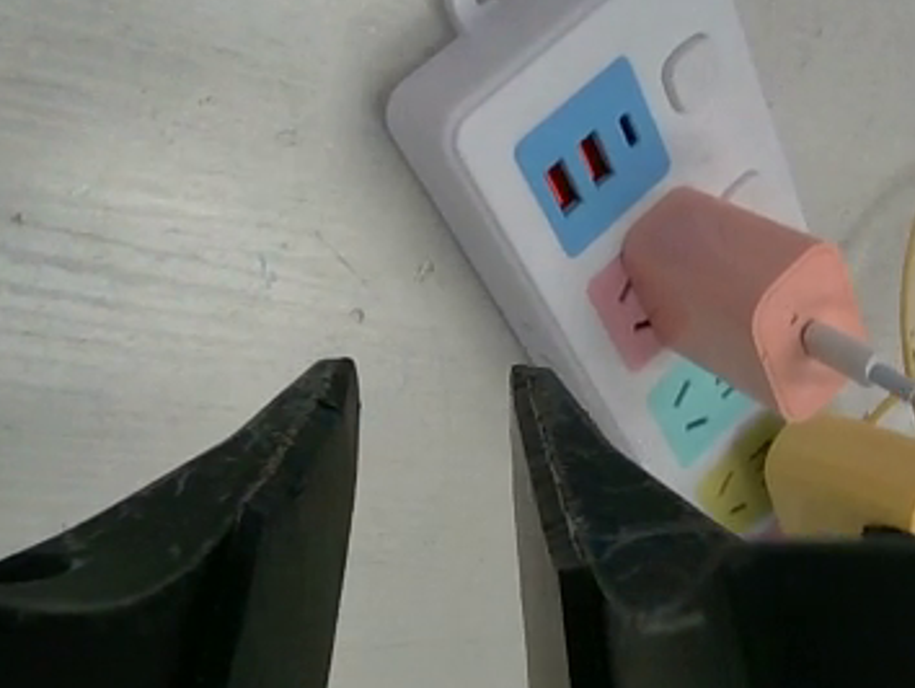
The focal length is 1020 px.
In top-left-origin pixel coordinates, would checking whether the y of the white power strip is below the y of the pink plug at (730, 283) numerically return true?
yes
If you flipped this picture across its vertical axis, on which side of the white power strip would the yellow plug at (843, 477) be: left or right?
left
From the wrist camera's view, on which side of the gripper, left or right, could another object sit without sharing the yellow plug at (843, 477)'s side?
left
